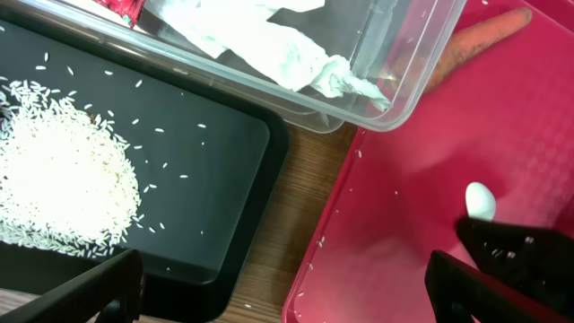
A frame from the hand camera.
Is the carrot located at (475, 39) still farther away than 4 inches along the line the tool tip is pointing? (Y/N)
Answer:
Y
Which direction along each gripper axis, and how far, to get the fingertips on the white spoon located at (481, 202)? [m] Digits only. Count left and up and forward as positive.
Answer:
(-0.209, -0.103, 0.190)
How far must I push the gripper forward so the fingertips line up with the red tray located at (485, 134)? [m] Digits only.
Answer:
0.207
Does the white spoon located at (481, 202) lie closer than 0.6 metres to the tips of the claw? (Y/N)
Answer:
Y
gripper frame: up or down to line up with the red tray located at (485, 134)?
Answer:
down
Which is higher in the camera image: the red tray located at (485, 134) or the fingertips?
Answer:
the red tray located at (485, 134)
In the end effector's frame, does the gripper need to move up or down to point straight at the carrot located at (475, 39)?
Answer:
up
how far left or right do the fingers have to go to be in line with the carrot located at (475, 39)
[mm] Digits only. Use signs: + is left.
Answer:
-160
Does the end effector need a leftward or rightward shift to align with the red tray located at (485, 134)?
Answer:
right
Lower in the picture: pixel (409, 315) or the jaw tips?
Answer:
pixel (409, 315)
